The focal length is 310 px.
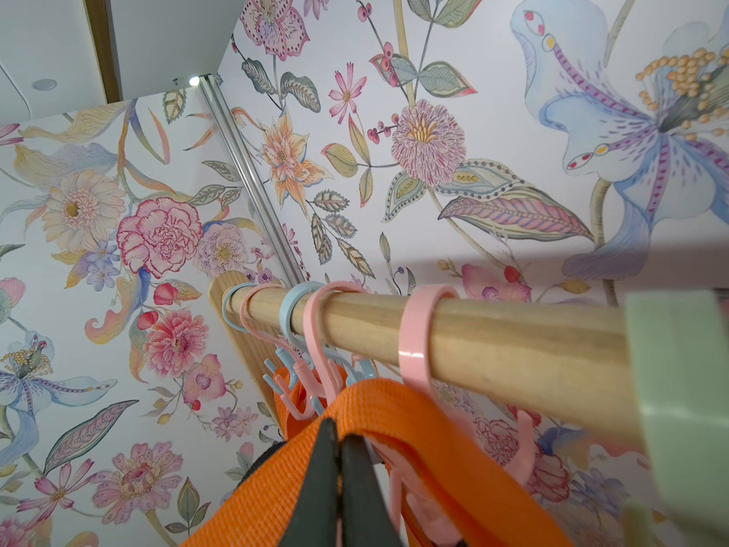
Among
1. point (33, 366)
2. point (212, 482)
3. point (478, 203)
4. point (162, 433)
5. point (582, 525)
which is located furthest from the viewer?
point (212, 482)

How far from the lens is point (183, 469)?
0.628 metres

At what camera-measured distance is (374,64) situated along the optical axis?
0.360 metres

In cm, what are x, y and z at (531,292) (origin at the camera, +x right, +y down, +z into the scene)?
(18.3, 1.9, 35.8)

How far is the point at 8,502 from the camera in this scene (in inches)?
18.61

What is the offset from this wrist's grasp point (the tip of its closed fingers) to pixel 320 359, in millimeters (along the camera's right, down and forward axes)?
(-17, -4, 69)

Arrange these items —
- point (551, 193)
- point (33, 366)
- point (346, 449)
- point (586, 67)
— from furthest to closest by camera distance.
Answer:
point (33, 366) → point (551, 193) → point (586, 67) → point (346, 449)

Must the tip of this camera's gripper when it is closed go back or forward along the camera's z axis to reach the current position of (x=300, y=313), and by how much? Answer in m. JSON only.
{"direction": "forward", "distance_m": 0.080}

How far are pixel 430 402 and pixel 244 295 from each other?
0.694 ft

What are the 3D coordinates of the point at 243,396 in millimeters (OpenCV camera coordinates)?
(-287, 267, 701)

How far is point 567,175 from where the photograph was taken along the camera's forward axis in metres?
0.280

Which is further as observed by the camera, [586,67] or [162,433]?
[162,433]

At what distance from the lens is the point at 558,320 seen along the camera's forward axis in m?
0.078

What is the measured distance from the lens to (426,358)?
100 mm

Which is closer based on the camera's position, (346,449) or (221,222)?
(346,449)

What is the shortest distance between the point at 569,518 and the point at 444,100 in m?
0.552

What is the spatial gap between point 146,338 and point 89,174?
314mm

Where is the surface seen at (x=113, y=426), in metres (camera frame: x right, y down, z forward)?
(-0.486, 0.275, 0.557)

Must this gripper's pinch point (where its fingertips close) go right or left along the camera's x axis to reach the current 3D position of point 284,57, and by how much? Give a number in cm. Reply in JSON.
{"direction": "left", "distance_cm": 11.8}

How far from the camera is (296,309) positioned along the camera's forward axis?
18.1 centimetres

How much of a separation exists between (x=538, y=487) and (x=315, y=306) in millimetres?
513

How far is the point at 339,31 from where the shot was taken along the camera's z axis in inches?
14.61

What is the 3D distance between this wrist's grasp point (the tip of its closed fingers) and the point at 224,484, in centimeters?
76.7

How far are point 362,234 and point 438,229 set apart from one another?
0.155m

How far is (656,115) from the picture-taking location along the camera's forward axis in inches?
8.94

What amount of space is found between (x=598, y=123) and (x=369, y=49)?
0.811 feet

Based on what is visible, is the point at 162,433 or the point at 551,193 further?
the point at 162,433
